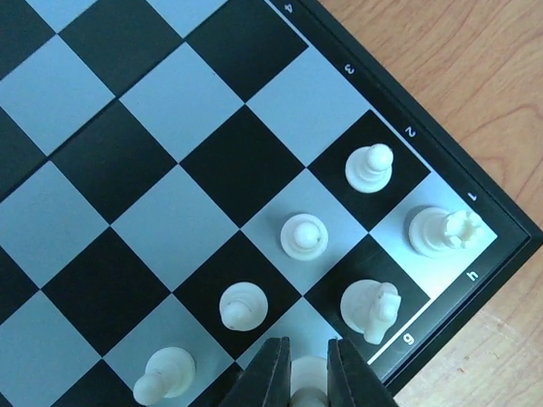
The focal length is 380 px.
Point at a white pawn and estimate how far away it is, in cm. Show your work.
Position in the image: (171, 368)
Edge pixels: (145, 367), (186, 390)
Apparent size = √((186 - 145)² + (390 - 367)²) = 47 px
True size ≈ 1.5 cm
Distance from the camera = focal length × true size / apparent size = 380 × 1.5 / 47 = 12.1 cm
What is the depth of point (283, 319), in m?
0.129
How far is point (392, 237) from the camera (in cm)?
13.3
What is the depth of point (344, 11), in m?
0.155
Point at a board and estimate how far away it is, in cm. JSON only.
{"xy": [173, 121], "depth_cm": 13.3}
